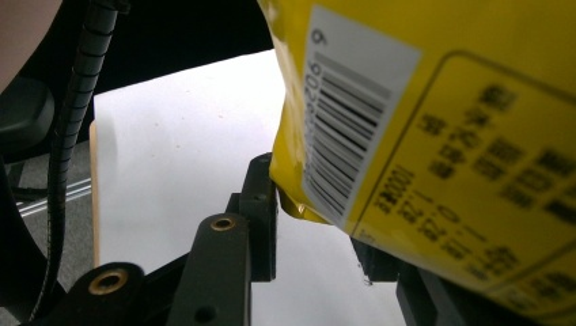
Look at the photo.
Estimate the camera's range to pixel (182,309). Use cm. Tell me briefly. Pixel (182,309) appears at a camera distance of 5 centimeters.
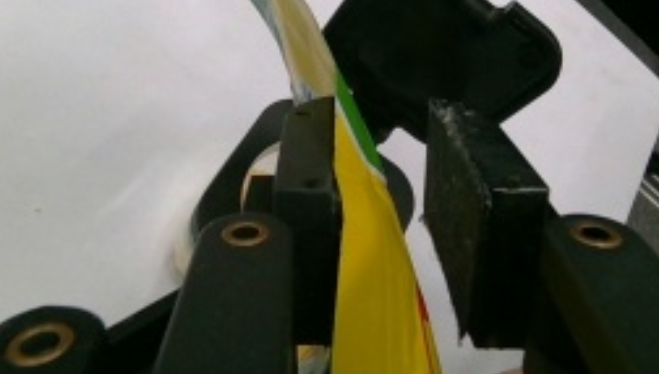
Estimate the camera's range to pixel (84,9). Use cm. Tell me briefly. Pixel (84,9) appears at a camera distance of 29 centimeters.
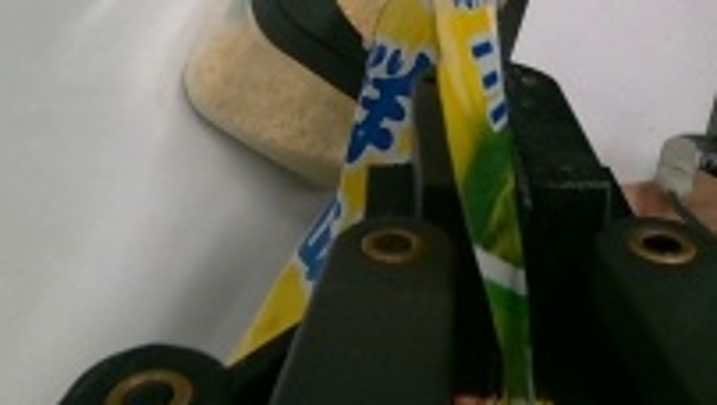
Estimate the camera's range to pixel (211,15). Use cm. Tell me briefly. Pixel (211,15) appears at a camera distance of 27 centimeters.
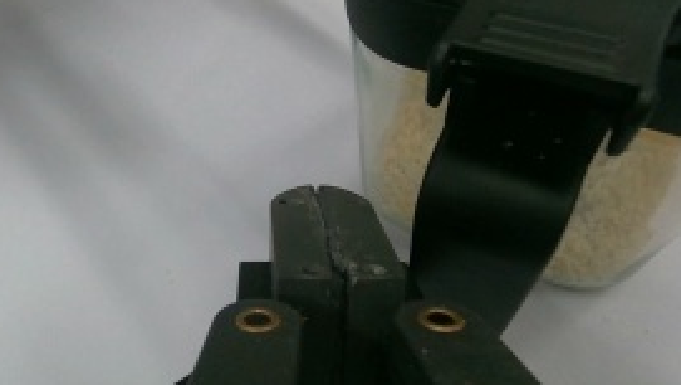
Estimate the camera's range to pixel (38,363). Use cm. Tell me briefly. Pixel (38,363) appears at a camera distance of 14 centimeters.
